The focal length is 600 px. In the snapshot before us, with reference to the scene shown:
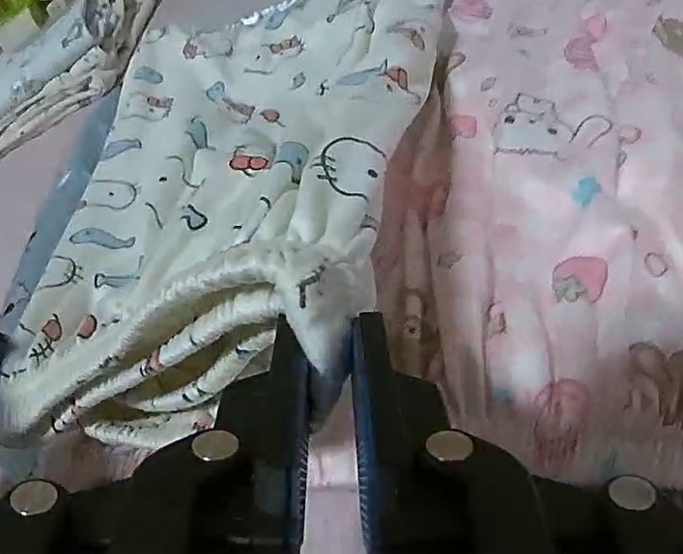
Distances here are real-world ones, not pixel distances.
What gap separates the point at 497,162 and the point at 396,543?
0.568ft

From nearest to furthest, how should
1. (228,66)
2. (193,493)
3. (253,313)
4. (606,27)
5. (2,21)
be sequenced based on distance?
(193,493)
(253,313)
(606,27)
(228,66)
(2,21)

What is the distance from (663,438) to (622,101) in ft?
0.463

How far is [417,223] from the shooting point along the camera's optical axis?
0.701ft

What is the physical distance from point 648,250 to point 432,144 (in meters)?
0.110

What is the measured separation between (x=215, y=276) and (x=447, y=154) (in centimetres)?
12.6

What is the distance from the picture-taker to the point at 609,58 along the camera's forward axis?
23.4 centimetres

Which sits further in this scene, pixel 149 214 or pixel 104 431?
pixel 149 214

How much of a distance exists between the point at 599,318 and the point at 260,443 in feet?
0.357

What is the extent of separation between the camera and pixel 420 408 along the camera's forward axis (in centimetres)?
9.8

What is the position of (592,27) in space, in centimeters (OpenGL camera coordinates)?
(12.6, 11.9, -25.6)

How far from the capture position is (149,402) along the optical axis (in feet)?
0.618

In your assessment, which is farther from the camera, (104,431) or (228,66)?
(228,66)

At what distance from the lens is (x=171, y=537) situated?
6.7 centimetres

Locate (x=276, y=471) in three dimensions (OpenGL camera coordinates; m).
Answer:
(-0.009, -0.029, -0.083)

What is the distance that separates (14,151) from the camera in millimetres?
565

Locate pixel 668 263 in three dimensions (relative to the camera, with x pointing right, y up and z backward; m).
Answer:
(0.095, 0.000, -0.155)

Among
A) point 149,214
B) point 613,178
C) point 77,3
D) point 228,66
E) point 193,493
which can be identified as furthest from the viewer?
point 77,3

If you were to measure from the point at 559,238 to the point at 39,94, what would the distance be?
0.568 m

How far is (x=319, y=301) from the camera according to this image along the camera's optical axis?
129 millimetres

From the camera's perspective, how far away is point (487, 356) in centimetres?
16.9

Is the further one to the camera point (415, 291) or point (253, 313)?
point (415, 291)

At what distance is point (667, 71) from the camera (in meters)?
0.211
